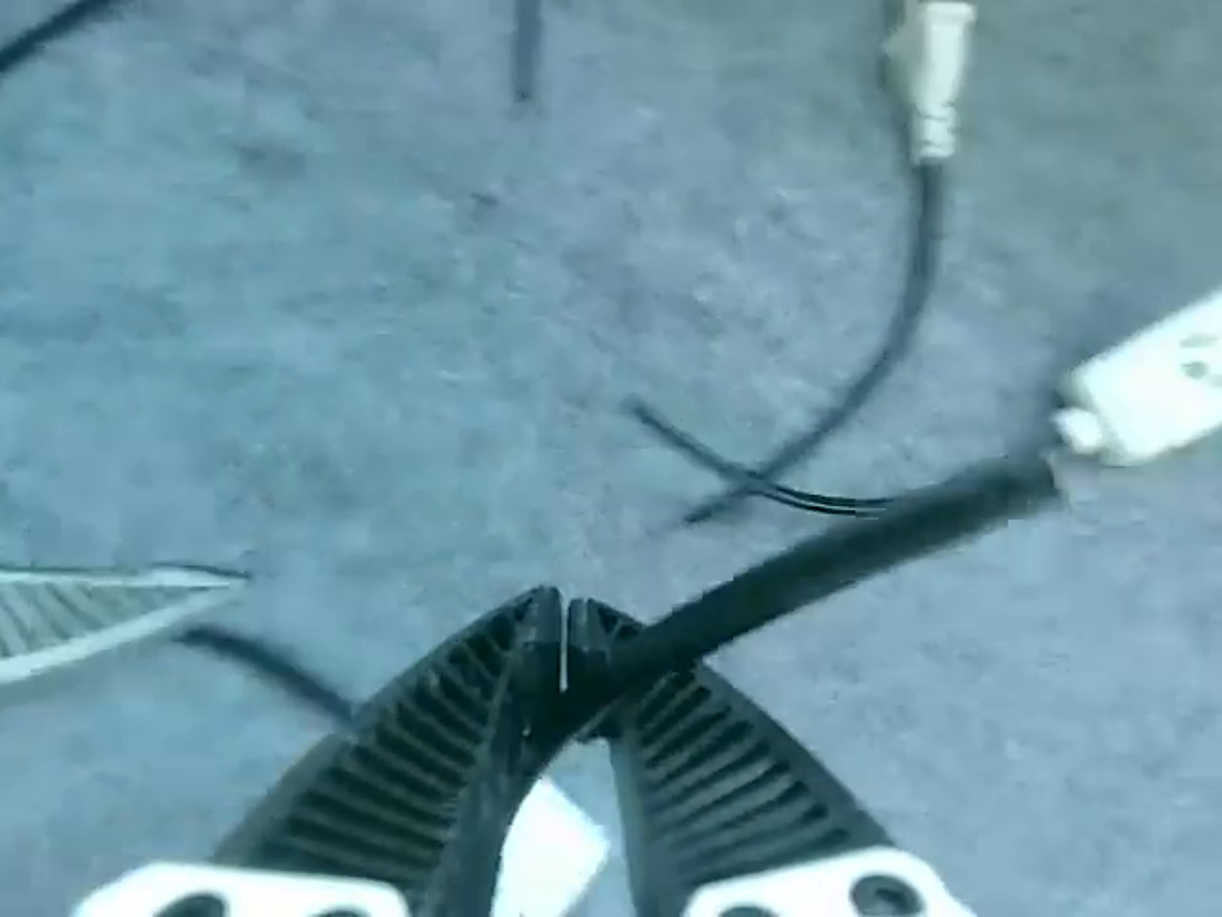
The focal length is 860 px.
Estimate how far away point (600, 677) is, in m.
0.113
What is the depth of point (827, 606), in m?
0.225
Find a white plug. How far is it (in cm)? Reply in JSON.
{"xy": [1142, 400], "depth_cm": 21.4}
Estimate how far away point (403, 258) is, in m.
0.237
